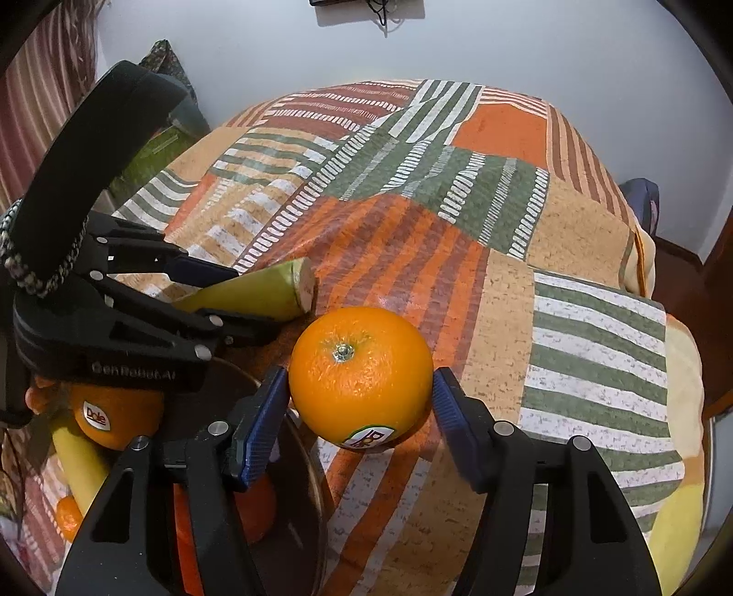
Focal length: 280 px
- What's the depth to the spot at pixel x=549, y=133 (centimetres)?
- roughly 27.5 centimetres
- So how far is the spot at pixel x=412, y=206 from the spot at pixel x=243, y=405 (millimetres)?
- roughly 184 millimetres
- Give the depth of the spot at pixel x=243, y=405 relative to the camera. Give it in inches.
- roughly 3.4 inches
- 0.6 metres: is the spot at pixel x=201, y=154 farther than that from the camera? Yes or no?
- no
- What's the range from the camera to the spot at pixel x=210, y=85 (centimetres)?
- roughly 93.7 centimetres
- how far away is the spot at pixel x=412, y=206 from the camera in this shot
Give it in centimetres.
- roughly 21.0 centimetres
